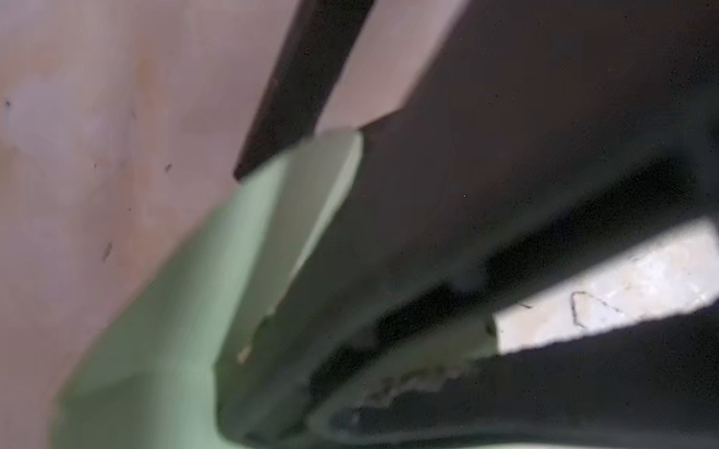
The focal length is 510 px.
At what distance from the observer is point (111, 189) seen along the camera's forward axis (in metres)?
0.188

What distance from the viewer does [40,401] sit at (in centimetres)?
18.2

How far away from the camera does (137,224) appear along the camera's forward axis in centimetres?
18.6

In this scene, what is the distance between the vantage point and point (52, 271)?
18.6cm

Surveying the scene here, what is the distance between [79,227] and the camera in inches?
7.37

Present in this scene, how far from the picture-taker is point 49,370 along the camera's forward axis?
0.602 ft

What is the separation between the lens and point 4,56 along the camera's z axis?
0.194 metres

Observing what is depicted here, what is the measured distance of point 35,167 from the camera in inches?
7.47

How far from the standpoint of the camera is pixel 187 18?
0.626ft
